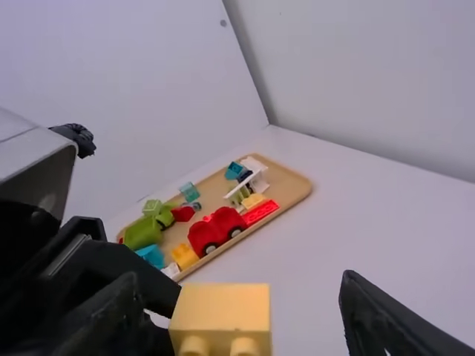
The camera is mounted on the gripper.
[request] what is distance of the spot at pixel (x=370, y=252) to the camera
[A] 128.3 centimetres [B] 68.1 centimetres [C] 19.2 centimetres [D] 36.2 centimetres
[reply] D
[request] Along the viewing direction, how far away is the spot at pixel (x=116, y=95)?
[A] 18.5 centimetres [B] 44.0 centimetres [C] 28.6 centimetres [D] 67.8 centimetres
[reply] D
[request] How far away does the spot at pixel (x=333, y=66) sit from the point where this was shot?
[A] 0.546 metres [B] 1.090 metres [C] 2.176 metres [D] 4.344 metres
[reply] A
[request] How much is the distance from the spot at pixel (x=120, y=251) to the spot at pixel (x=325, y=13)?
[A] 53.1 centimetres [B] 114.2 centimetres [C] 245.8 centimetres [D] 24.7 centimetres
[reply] A
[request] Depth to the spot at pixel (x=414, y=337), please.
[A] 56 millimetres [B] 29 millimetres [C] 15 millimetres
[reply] A
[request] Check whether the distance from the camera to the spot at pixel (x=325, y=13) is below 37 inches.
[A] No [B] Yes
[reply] B
